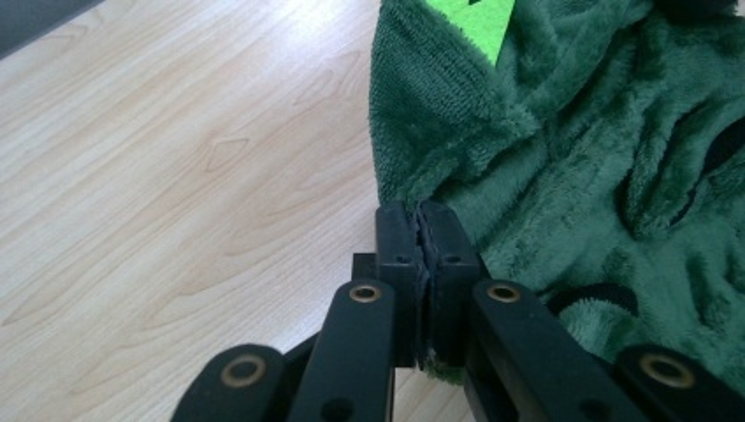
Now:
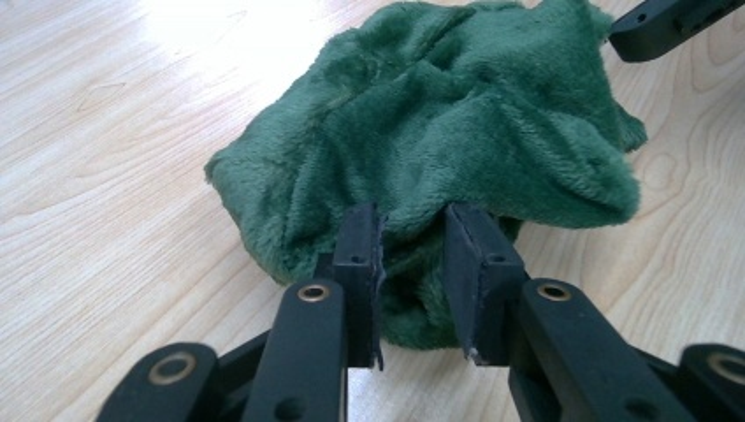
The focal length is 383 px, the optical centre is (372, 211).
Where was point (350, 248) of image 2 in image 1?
on the gripper
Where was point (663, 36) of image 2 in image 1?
moved
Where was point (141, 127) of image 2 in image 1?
[277, 198]
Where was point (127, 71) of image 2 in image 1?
[247, 122]
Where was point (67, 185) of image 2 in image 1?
[218, 264]
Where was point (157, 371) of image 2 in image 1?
on the gripper
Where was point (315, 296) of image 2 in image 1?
on the gripper
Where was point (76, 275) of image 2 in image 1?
hidden
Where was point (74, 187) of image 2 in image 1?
[226, 267]
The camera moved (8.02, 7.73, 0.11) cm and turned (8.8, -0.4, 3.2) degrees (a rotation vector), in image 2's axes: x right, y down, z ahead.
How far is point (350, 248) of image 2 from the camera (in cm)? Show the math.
In image 1: it moves with the camera, so can't triangulate
Depth by eye ~ 8.1 cm
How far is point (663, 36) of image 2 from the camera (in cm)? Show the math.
In image 1: it moved, so can't triangulate
Depth by eye ~ 13.9 cm
